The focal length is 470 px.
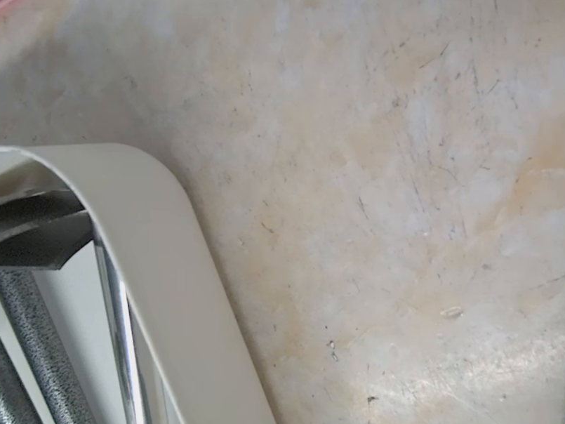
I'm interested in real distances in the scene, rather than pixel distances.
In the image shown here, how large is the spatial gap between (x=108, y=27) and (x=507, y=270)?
24.7 centimetres

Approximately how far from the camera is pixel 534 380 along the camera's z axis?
221mm

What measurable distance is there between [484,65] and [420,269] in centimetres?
9.6

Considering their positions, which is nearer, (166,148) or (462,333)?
(462,333)

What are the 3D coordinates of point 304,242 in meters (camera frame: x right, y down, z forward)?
(0.014, 0.016, 0.259)

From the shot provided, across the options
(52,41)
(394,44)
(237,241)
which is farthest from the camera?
(52,41)

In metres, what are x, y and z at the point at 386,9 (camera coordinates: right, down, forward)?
(0.048, -0.085, 0.210)

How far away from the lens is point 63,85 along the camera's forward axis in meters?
0.31

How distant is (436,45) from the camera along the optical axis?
0.20 meters

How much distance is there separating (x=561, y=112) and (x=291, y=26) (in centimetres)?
13.0

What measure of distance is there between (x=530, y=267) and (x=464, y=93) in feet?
0.27

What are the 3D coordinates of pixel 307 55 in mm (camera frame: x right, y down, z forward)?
(13, -71, 232)

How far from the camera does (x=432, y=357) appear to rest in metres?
0.24

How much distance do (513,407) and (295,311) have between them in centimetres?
12.5

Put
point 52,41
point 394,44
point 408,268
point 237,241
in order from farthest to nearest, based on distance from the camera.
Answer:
point 52,41 → point 237,241 → point 408,268 → point 394,44

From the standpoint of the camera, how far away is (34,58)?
31.3 cm

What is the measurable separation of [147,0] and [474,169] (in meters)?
0.19

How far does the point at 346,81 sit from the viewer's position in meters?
0.23

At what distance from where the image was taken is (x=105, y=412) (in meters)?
0.35

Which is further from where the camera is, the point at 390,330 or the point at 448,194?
the point at 390,330

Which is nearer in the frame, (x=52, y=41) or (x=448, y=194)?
(x=448, y=194)

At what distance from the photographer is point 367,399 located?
0.873ft

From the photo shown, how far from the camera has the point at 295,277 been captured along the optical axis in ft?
0.87
